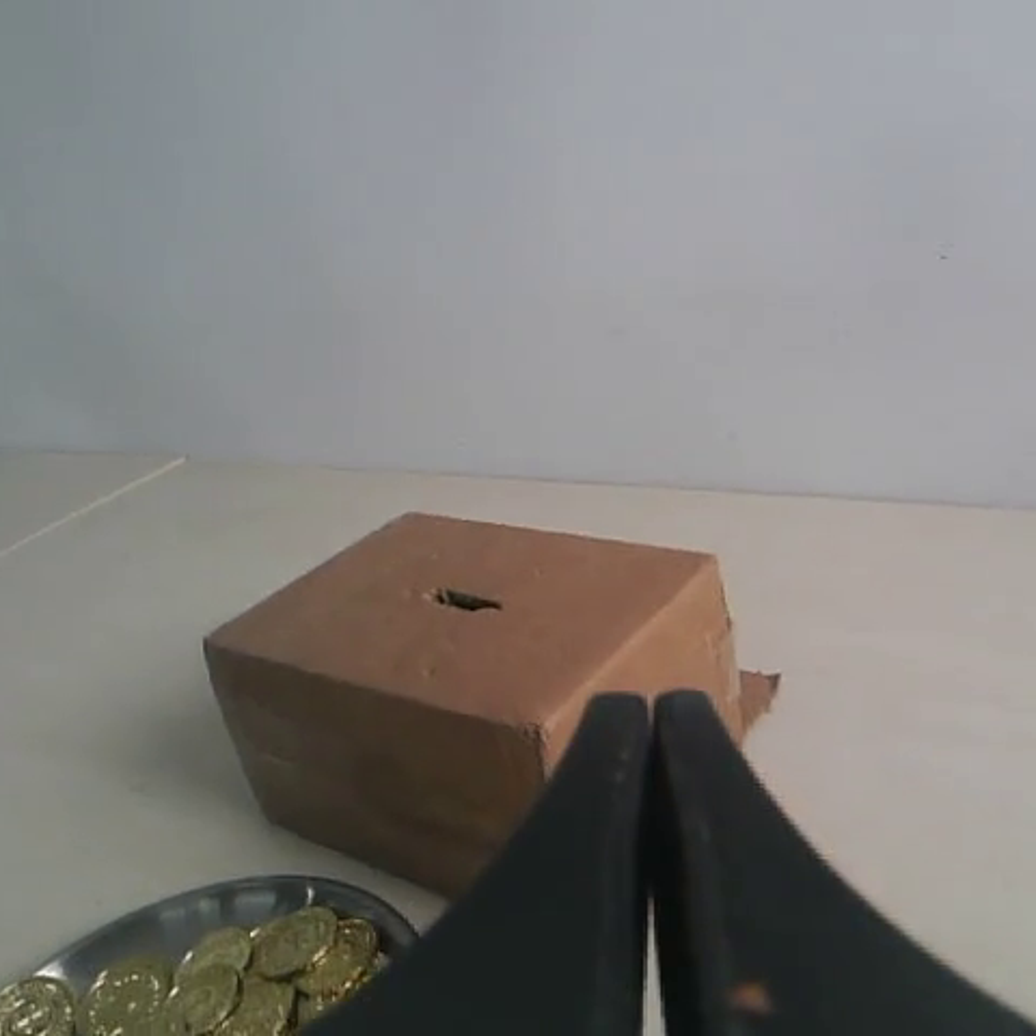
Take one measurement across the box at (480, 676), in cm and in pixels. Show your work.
Actual size ≈ 24.9 cm
Opposite edges: (257, 801), (704, 552)
Size in the image = sqrt((704 - 257)^2 + (801 - 552)^2) = 512 px
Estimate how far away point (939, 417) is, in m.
0.700
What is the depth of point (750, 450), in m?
0.781
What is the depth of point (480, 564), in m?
0.505
